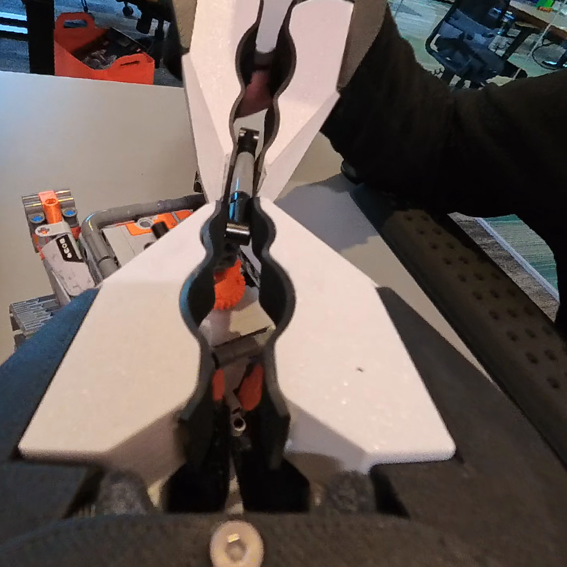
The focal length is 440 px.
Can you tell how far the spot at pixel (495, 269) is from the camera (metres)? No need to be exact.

about 0.45 metres

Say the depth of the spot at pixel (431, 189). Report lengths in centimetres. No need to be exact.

about 47 centimetres

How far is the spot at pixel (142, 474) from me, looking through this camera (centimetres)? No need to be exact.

about 7 centimetres

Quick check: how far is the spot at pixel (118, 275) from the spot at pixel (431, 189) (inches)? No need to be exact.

about 17 inches

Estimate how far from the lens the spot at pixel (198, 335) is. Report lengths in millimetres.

about 88 millimetres

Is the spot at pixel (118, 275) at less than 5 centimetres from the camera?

no

